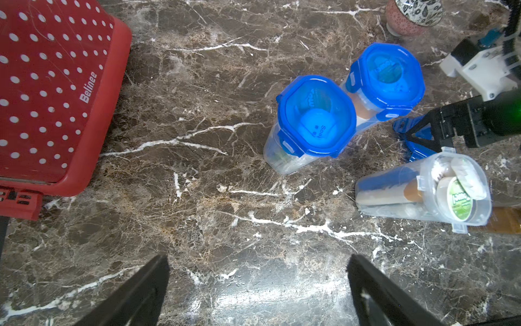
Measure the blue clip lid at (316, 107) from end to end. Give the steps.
True size ≈ 8.5 cm
Edges: (316, 75), (316, 156)
Apparent size = 156 - 75 = 81 px
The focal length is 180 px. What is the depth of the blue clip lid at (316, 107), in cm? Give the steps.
Distance from the camera = focal length · true size / apparent size = 180 · 8.5 / 81 = 18.9 cm
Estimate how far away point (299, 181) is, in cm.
32.5
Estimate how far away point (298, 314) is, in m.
0.28
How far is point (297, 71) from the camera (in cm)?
37.5
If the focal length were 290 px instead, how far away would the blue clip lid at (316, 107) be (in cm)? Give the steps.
Distance from the camera = focal length · true size / apparent size = 290 · 8.5 / 81 = 30.4 cm
